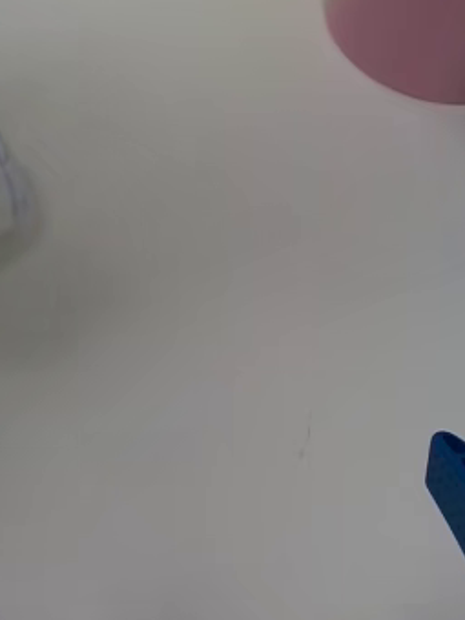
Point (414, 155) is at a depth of 44.2 centimeters.
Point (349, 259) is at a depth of 40.4 centimeters.
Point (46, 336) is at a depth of 35.9 centimeters.
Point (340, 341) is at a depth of 38.2 centimeters.
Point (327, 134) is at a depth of 43.9 centimeters.
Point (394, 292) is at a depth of 39.9 centimeters.
